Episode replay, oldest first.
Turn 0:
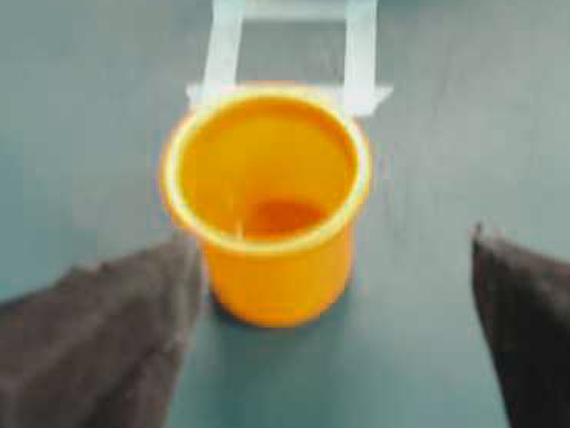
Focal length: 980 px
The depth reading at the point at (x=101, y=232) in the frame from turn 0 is 32 cm.
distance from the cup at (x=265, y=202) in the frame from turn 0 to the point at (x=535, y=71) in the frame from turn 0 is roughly 12 cm
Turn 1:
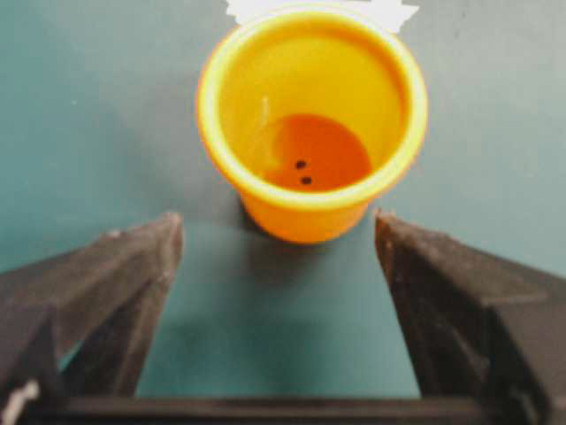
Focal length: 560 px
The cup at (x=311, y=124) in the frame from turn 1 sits 17 cm from the camera.
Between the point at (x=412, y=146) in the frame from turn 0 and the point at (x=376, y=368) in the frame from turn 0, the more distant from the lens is the point at (x=412, y=146) in the frame from turn 0.
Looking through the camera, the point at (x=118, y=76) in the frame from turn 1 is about 19 cm away.
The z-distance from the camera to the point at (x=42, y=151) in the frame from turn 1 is 18 cm.
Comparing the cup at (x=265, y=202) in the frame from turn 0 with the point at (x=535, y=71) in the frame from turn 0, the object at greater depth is the point at (x=535, y=71) in the frame from turn 0.
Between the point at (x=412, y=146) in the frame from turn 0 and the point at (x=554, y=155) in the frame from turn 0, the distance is 5 cm.
